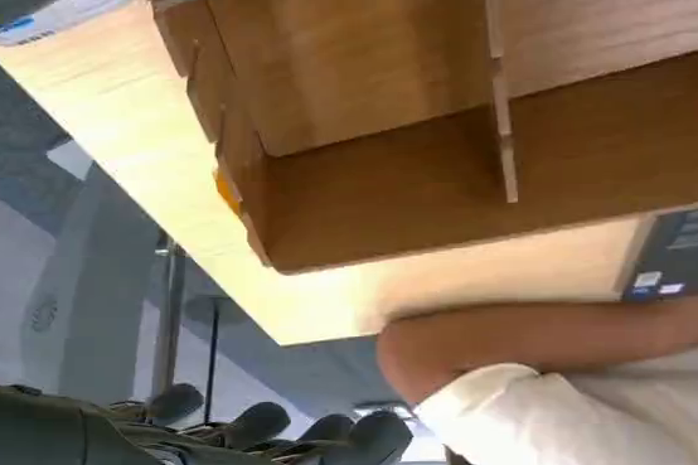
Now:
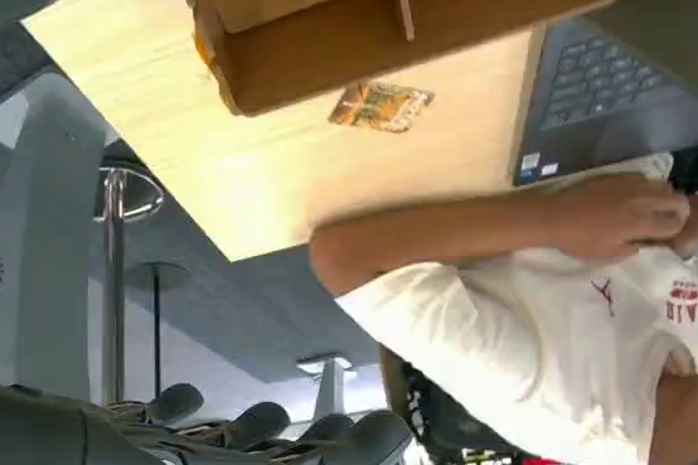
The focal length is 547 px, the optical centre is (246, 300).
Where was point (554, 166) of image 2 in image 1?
[678, 287]
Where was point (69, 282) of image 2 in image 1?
[120, 324]
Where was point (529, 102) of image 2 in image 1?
[656, 221]
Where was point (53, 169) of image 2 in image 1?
[116, 207]
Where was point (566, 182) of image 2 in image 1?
[694, 300]
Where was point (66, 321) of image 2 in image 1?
[112, 365]
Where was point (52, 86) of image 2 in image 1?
hidden
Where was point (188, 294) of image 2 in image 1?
[247, 331]
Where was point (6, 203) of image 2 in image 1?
[67, 239]
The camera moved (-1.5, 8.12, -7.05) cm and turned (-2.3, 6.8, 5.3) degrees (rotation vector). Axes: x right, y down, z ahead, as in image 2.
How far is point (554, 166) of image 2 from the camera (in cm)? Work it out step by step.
Same point in image 1: (678, 287)
Lens distortion: small
With the camera's turn undone = (678, 287) rotated by (2.3, -6.8, -5.3) degrees = (579, 233)
Parallax in y = 233 − 166 = 67 px
Pixels from centre = 233 − 300 = -67 px
Depth = (focal length × move down − pixels from centre × move ahead) / parallax = (547 × 8.12 − (-67) × (-7.05)) / 67 = (4441.64 − 472.35) / 67 = 3969.29 / 67 = 59.2 cm
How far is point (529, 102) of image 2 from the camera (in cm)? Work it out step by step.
Same point in image 1: (656, 221)
Lens distortion: small
With the camera's turn undone = (656, 221) rotated by (2.3, -6.8, -5.3) degrees = (556, 173)
Parallax in y = 173 − 102 = 71 px
Pixels from centre = 173 − 300 = -127 px
Depth = (focal length × move down − pixels from centre × move ahead) / parallax = (547 × 8.12 − (-127) × (-7.05)) / 71 = (4441.64 − 895.35) / 71 = 3546.29 / 71 = 49.9 cm
